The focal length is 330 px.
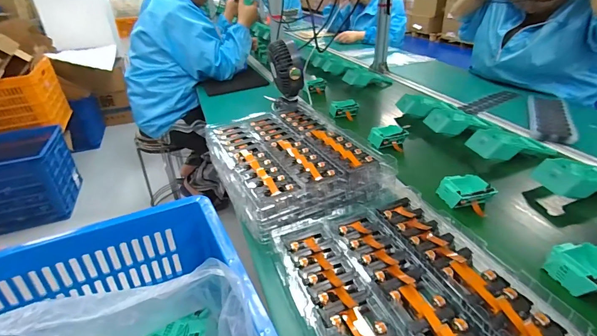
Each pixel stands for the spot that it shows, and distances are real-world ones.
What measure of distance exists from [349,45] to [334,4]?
40.8cm

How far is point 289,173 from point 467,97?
1185 mm

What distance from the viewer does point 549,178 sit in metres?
0.651

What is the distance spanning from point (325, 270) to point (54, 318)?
13.26 inches

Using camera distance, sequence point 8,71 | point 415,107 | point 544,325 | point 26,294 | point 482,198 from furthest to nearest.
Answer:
1. point 8,71
2. point 415,107
3. point 482,198
4. point 26,294
5. point 544,325

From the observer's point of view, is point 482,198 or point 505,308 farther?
point 482,198

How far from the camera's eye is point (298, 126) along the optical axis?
778mm

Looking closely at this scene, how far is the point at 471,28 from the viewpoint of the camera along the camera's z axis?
1447 mm

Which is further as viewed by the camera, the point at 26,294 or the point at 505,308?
the point at 26,294

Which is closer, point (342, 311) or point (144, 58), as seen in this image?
point (342, 311)

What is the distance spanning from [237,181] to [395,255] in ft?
0.993

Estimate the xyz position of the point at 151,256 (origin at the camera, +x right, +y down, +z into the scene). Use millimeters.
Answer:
(-262, 158, 582)

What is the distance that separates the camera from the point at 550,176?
2.135ft

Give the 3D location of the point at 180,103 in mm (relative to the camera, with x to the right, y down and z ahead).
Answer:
(-516, -282, 1420)

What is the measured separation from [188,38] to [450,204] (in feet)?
3.885

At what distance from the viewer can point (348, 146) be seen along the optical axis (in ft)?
2.195

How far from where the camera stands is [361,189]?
598mm

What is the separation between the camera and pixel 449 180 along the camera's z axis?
64.0 cm

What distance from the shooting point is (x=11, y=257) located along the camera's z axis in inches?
18.92

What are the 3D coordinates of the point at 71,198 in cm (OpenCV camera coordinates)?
(-135.3, 18.4, 194.0)

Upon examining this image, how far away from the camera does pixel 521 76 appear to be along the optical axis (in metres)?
1.224

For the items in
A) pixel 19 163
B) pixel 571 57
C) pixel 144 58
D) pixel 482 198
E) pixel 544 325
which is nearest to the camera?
pixel 544 325

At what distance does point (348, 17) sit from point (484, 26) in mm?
1210
